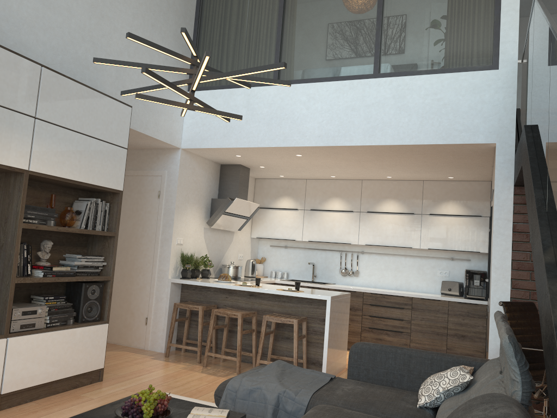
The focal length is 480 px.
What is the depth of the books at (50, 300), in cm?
392.8
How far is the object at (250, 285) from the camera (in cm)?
545.7
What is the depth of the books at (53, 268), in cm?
388.9
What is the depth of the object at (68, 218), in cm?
401.1
